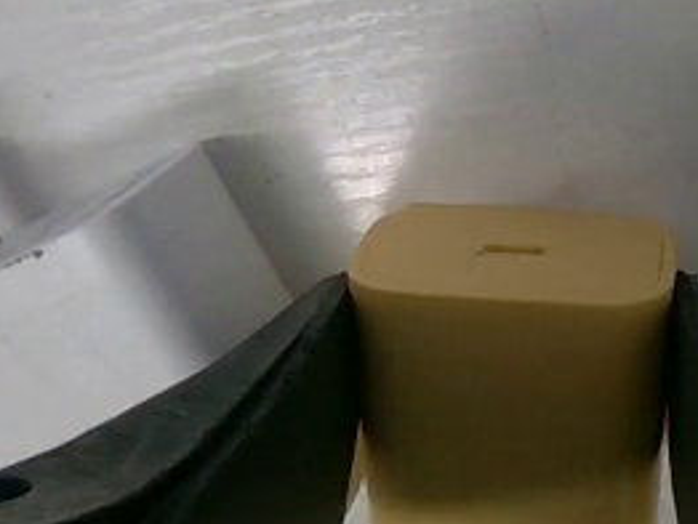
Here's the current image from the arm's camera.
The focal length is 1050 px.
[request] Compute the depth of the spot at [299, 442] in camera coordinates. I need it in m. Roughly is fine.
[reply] 0.10 m
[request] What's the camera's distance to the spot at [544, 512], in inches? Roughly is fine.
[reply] 5 in
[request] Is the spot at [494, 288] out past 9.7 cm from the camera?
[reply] yep
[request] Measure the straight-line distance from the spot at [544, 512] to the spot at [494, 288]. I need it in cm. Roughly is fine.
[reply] 3 cm
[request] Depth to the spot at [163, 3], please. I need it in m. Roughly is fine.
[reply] 0.15 m
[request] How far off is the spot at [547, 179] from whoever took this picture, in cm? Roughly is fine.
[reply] 15 cm
